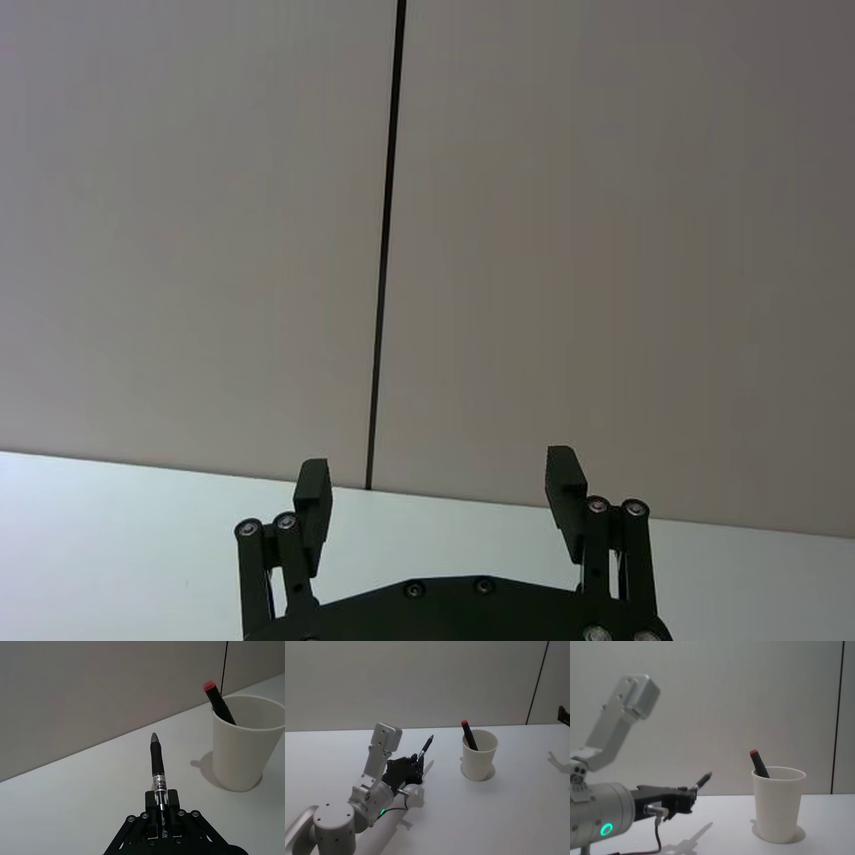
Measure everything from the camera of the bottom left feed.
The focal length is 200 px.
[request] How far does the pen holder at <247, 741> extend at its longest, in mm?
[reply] 125 mm
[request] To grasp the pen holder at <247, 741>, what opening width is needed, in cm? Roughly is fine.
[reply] 8 cm
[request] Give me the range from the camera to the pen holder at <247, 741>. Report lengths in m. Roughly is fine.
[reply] 0.22 m
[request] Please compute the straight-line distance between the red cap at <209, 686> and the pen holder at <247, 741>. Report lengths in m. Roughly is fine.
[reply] 0.07 m
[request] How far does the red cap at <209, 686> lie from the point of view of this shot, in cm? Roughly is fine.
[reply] 22 cm
